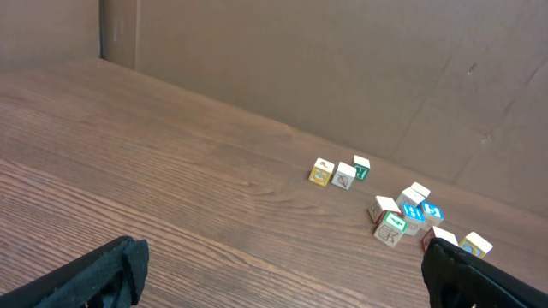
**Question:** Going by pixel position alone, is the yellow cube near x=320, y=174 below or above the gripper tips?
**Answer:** above

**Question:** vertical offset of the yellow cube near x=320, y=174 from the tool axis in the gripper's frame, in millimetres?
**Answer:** 156 mm down

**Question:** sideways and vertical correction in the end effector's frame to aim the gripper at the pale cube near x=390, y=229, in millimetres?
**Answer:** 155 mm to the right; 181 mm down

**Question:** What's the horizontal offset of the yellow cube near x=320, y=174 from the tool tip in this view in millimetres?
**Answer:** 74 mm to the right

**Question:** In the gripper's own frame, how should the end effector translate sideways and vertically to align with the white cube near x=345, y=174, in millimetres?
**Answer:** 116 mm to the right; 157 mm down

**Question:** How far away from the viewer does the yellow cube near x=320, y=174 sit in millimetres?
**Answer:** 451 mm

